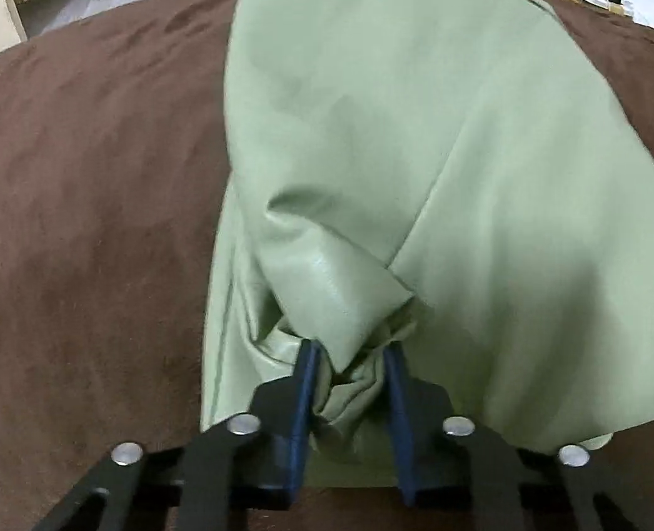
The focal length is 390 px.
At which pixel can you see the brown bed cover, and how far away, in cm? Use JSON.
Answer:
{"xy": [30, 221], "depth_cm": 19.6}

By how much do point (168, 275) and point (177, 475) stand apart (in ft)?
0.470

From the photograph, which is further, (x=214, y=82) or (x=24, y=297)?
(x=214, y=82)

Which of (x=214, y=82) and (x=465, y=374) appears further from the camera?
(x=214, y=82)

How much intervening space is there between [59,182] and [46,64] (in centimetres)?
17.4

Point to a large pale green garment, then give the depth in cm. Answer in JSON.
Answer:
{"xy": [442, 145], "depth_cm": 15.0}

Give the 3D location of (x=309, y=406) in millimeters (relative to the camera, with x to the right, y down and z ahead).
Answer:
(-4, 34, 88)

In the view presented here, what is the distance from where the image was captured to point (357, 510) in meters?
0.148

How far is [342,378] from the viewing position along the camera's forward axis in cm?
10.9

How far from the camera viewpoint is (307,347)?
4.22 inches

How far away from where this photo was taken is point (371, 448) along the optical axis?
0.117m

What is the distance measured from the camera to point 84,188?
210 millimetres

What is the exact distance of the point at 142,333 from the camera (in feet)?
0.579

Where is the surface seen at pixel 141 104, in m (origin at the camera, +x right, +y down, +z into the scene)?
(-0.139, -0.118, 0.243)

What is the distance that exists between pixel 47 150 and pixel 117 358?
0.173m

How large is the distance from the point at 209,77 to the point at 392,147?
187mm

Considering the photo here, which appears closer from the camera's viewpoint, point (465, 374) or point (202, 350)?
point (465, 374)

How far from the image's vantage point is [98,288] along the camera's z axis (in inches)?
7.28

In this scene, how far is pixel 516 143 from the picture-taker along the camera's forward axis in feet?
0.485
